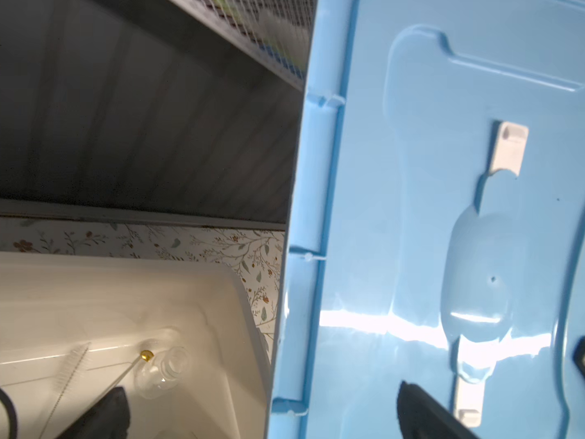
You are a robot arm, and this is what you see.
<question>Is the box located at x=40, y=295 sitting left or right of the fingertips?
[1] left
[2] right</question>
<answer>[1]</answer>
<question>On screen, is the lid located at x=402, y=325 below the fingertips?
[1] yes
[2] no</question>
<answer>[2]</answer>
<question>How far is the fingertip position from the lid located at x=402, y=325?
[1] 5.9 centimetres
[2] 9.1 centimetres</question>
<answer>[2]</answer>
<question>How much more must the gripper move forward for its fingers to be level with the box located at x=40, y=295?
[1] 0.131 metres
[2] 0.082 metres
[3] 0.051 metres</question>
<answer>[1]</answer>
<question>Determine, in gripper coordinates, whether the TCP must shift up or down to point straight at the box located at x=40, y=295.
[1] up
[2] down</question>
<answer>[2]</answer>
